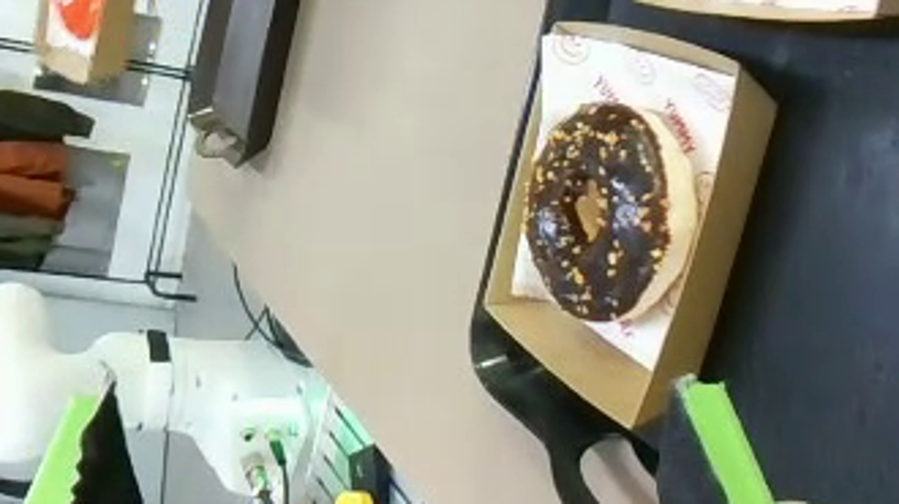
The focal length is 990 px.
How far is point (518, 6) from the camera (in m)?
0.560
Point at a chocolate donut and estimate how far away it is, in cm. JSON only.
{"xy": [608, 222], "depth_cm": 39.4}
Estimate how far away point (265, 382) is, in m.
1.107
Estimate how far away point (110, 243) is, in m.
4.505
